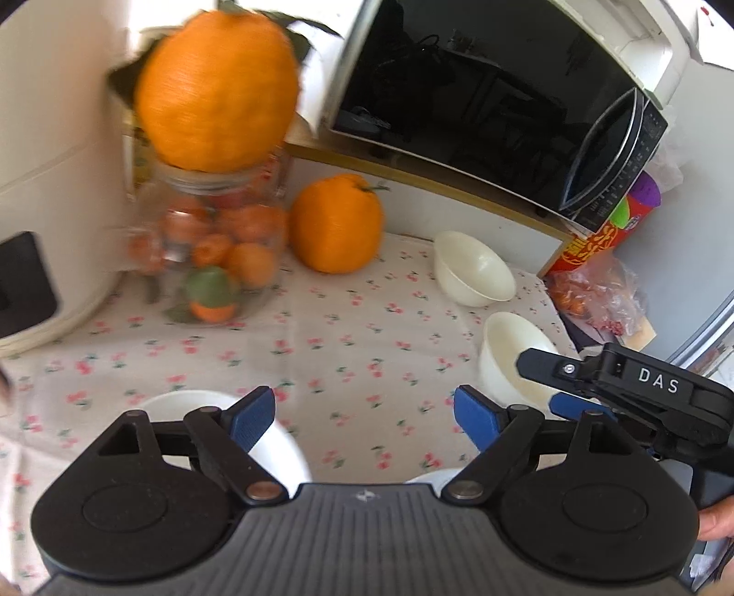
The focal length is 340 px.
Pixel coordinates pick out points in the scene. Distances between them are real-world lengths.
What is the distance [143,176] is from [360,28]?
0.836 ft

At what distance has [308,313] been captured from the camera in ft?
0.983

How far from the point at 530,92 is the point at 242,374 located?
1.345 feet

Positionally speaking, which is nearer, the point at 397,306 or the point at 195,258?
the point at 195,258

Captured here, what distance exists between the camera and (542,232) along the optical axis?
1.651 feet

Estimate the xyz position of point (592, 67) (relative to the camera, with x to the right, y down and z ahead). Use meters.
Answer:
(0.280, -0.299, 0.264)

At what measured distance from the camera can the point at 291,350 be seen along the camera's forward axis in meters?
0.265

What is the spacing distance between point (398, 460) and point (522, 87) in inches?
15.59

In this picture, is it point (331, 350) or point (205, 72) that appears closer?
point (205, 72)

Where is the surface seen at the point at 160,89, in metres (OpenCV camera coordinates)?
(-0.100, -0.108, 0.118)

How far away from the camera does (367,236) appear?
31.4 cm

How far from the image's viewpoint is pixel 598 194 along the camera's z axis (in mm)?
388

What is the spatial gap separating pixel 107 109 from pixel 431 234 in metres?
0.422

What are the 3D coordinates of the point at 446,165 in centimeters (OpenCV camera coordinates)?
(9.2, -16.4, 35.3)

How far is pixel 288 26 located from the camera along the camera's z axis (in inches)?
5.98

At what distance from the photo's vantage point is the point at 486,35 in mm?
241

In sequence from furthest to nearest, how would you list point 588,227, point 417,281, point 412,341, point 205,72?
point 588,227 > point 417,281 > point 412,341 > point 205,72

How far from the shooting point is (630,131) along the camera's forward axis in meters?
0.304

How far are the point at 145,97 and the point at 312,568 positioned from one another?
0.202 m

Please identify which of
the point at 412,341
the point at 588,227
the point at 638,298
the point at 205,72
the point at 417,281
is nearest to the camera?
the point at 205,72

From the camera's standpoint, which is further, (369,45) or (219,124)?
(369,45)

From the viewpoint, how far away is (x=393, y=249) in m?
0.418

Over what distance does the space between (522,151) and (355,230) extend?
9.49 inches
